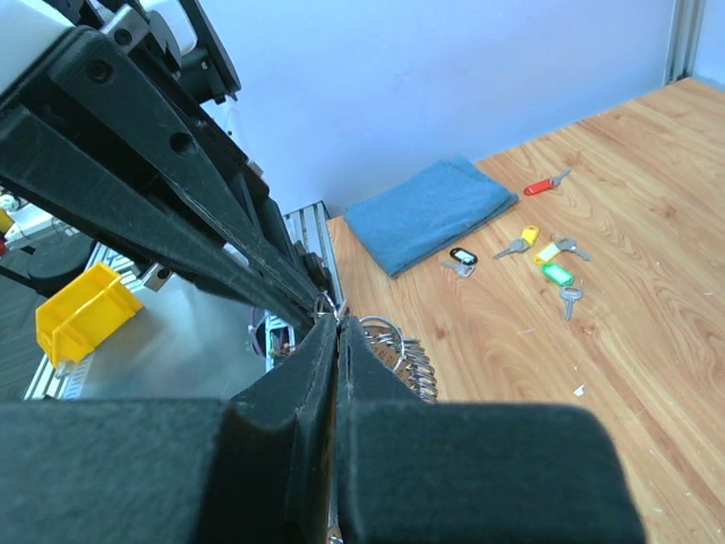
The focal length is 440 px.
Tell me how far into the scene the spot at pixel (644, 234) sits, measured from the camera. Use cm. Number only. 57.8
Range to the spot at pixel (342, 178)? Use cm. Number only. 86.5
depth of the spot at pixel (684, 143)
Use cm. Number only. 67.1
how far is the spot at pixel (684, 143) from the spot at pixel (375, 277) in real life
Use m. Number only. 0.519
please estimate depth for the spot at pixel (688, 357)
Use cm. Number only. 44.9
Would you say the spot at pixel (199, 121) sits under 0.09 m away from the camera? No
